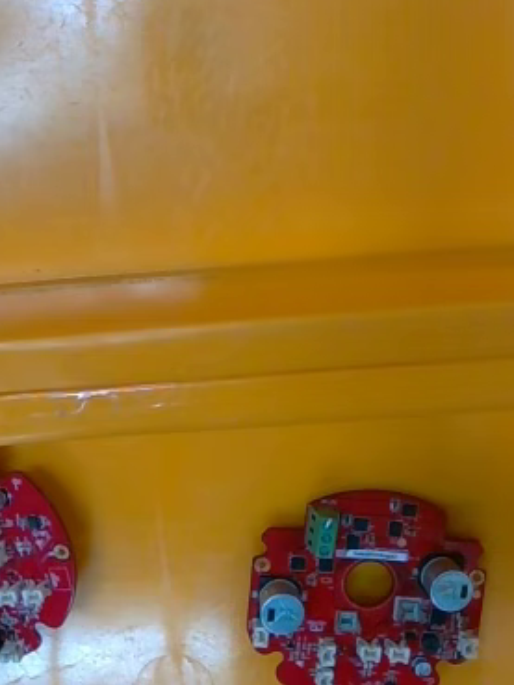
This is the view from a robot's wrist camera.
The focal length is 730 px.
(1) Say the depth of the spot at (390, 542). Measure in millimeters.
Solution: About 275 mm.
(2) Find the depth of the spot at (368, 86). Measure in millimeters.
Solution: About 240 mm.
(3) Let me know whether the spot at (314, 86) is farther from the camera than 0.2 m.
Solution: Yes.
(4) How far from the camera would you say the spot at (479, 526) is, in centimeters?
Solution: About 27.9 cm.
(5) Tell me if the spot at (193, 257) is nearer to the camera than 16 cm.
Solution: No.
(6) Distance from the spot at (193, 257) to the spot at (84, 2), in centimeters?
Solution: About 8.5 cm.
